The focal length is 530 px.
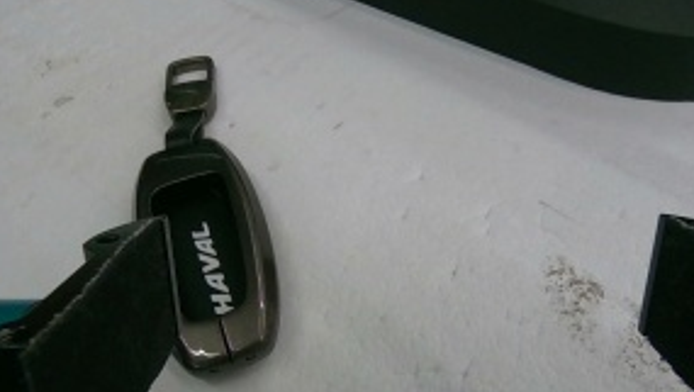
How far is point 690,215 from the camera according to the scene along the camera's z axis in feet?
0.576

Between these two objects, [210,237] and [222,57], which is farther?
[222,57]

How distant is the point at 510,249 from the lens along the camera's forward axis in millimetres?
172

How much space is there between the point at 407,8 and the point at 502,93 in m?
0.069

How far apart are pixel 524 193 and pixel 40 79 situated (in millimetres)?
224

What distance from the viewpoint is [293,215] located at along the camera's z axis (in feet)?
0.616

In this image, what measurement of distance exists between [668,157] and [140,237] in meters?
0.187

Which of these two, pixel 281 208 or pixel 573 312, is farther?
pixel 281 208

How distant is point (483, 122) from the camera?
8.33 inches

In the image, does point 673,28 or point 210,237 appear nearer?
point 210,237

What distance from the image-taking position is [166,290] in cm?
9.4

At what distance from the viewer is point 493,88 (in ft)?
0.736

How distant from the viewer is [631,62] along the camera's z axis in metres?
0.205

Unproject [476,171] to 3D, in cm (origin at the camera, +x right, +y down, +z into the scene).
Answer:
(4.8, -0.9, 19.5)

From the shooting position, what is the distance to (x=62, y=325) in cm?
6.5

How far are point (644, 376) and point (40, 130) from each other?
0.794ft

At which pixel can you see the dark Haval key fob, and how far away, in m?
(208, 256), 0.168 m

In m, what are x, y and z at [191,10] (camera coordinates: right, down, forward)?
(-0.081, -0.097, 0.282)
